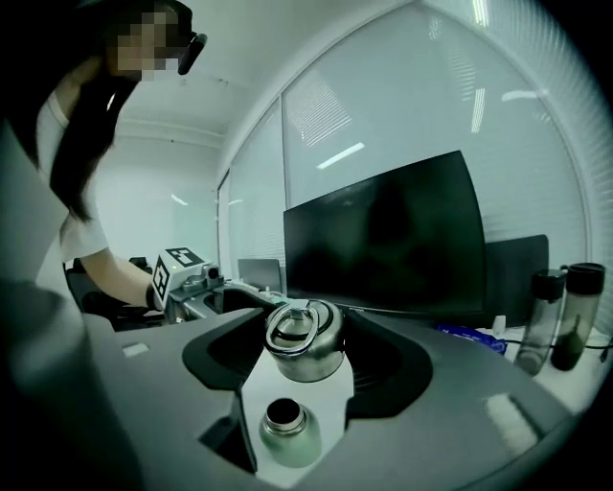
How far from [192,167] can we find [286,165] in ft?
8.696

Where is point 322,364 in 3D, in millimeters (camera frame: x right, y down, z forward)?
(9, 74, 70)

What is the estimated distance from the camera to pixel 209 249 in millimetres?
2282

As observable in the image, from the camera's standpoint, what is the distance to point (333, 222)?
1.406ft

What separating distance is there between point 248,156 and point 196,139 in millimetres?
2150

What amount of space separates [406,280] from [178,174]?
11.166 ft

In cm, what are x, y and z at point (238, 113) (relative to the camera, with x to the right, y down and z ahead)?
(-111.1, -207.3, 177.8)

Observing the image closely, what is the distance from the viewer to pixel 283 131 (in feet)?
2.929

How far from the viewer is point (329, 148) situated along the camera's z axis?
61.5 cm

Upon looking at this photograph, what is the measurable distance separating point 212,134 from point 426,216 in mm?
3615

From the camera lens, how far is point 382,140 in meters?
0.440

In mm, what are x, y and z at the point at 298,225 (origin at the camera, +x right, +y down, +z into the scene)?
(-32, -54, 537)

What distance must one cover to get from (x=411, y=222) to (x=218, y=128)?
3.575 metres

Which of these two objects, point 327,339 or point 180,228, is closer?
point 327,339

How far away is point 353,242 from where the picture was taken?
0.381 m

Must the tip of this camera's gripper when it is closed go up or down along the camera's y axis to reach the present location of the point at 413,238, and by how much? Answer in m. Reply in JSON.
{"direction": "up", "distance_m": 0.057}

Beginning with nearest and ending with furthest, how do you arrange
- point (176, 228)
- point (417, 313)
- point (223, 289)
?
point (223, 289) → point (417, 313) → point (176, 228)

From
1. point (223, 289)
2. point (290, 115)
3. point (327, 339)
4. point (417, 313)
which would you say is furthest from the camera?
point (290, 115)

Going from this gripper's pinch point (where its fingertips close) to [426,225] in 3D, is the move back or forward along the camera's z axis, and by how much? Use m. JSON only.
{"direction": "forward", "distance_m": 0.150}

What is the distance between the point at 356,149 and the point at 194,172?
120.39 inches

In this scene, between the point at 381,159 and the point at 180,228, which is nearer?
the point at 381,159

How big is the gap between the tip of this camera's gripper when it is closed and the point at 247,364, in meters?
0.054

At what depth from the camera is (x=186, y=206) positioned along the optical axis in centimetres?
210.0

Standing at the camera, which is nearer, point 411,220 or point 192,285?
point 192,285

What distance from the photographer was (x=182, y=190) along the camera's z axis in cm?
206.3

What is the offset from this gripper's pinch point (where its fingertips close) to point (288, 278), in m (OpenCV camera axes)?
(-0.066, 0.103, 0.463)

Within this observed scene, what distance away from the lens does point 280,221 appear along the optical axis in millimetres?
893
